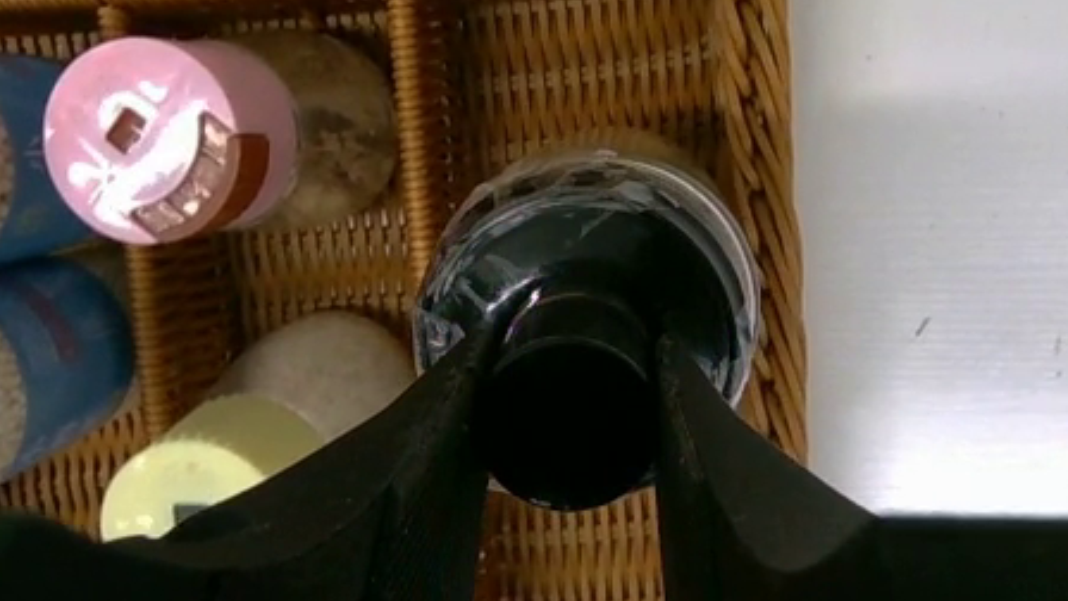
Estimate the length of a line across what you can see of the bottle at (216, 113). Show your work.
Real size ≈ 4.2 cm
Edges: (209, 42), (229, 225)
Size in the image = √((229 - 209)² + (225 - 42)²) = 184 px
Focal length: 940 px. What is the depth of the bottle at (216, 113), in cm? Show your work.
Distance from the camera = focal length · real size / size in the image = 940 · 4.2 / 184 = 21.5 cm
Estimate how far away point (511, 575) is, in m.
0.330
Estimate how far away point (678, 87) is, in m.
0.306
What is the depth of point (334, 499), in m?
0.082
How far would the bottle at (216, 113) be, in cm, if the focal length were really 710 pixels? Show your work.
Distance from the camera = focal length · real size / size in the image = 710 · 4.2 / 184 = 16.2 cm
